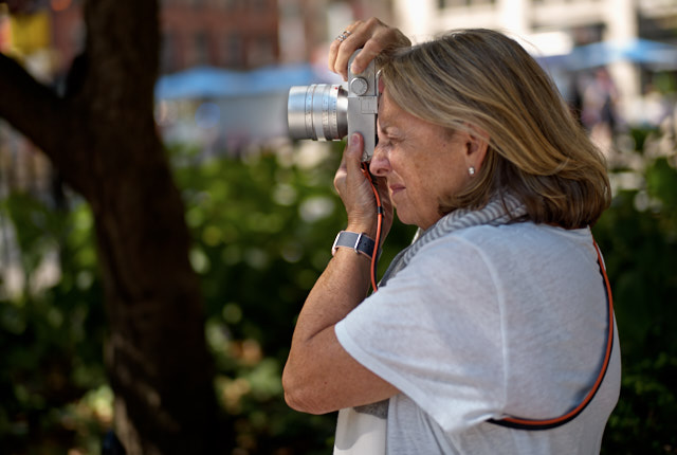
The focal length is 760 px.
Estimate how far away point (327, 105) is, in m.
1.757
